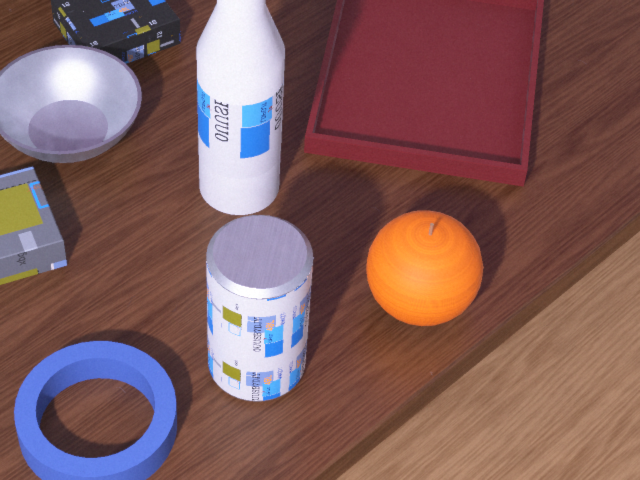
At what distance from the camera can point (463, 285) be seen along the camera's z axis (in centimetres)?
96.8

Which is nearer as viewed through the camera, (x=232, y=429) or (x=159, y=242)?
(x=232, y=429)

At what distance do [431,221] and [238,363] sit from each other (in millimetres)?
165

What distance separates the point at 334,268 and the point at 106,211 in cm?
17.4

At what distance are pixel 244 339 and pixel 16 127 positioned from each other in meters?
0.303

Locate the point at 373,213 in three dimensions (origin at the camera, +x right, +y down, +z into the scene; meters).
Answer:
(0.040, -0.020, 1.076)

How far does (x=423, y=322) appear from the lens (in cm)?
98.2

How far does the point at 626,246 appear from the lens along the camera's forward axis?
74.90 inches

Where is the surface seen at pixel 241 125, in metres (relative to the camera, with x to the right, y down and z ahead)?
(-0.054, -0.079, 0.995)

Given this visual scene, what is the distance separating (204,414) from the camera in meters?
0.958

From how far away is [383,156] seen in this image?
110.0 centimetres

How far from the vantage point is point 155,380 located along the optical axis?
3.098 ft

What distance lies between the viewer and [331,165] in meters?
1.104

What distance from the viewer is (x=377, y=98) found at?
1.148 meters

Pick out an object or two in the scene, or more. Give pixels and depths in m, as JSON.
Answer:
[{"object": "bowl", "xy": [67, 102], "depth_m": 1.127}]

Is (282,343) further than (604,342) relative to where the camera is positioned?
No

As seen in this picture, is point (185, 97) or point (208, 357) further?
point (185, 97)

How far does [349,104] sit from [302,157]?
67 millimetres
